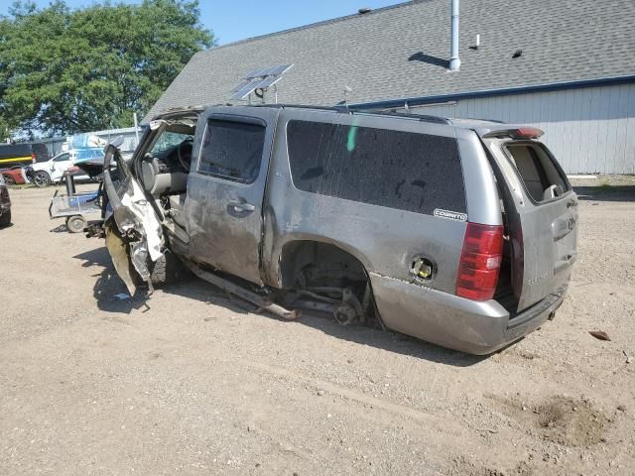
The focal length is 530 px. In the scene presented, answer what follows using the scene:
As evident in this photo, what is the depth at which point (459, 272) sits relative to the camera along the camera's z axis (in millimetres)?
3641

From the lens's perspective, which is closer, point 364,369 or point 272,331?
point 364,369

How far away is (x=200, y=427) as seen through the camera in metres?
3.33

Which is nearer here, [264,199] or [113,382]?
[113,382]

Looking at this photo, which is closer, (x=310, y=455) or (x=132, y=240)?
(x=310, y=455)

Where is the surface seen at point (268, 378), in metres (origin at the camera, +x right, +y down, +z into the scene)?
(-0.37, 1.05, 3.95)

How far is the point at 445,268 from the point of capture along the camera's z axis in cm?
370

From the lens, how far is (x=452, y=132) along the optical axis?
376cm

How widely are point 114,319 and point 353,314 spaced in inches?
96.6

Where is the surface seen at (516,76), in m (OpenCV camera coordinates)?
(6.43, -5.22, 17.02)

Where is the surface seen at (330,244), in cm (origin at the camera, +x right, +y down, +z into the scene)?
(11, 5, 440)

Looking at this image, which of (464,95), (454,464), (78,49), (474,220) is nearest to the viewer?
(454,464)

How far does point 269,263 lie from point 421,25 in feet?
64.5

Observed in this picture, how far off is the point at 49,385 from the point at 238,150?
99.1 inches

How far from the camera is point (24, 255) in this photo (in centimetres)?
841

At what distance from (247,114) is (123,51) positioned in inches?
1415

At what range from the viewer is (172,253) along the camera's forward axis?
5.99 meters

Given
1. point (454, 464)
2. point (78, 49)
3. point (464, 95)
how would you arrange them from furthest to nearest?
point (78, 49) > point (464, 95) > point (454, 464)

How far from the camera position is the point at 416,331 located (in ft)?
13.3

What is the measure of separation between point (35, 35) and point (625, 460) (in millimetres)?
40413

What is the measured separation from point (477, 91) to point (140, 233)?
1492 cm

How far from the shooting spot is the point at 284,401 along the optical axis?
3.63 meters

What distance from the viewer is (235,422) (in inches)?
133
